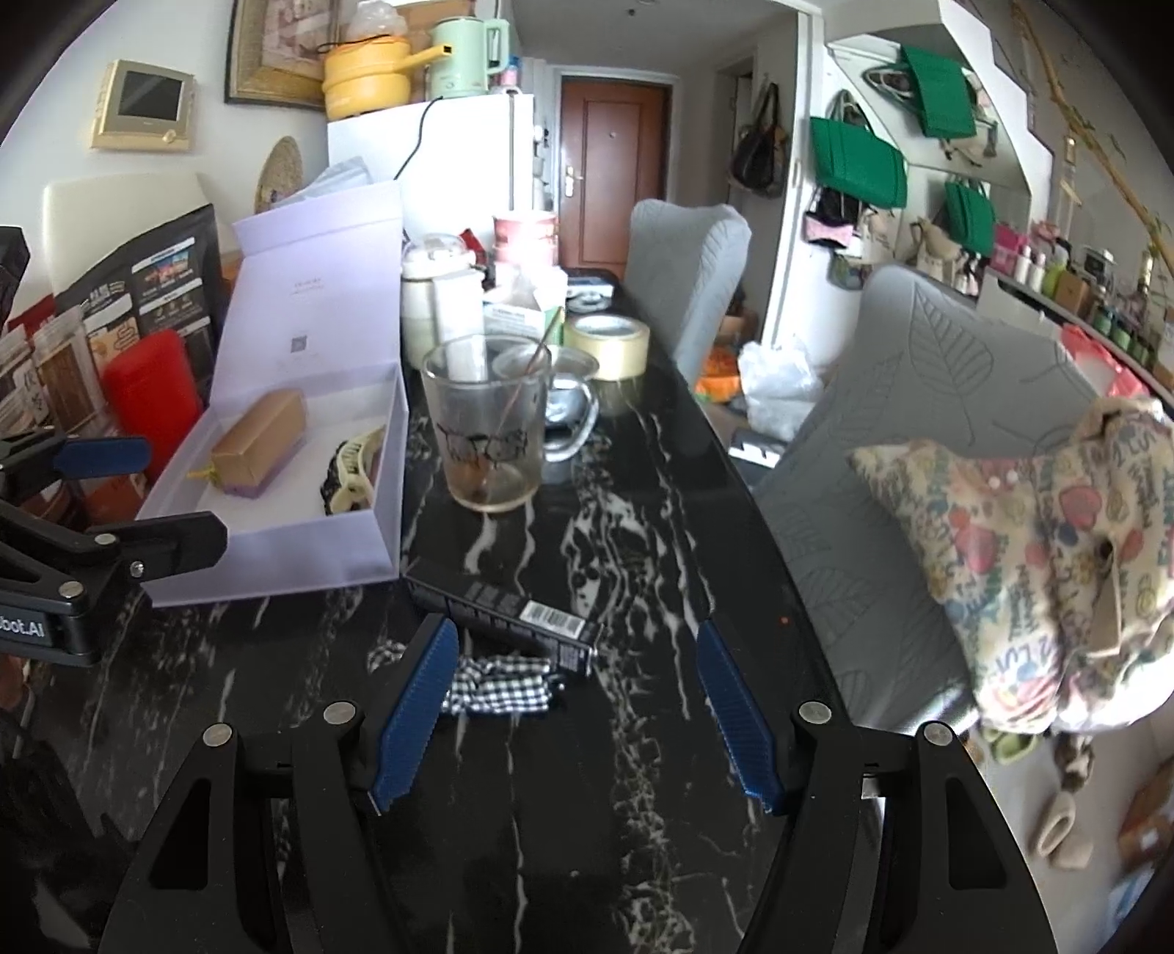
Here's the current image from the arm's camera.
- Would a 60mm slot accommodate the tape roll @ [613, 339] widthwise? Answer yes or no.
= no
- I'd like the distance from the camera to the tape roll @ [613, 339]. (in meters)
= 0.474
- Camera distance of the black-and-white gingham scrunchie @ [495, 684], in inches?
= 8.0
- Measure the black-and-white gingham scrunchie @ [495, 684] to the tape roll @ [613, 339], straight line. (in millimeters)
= 388
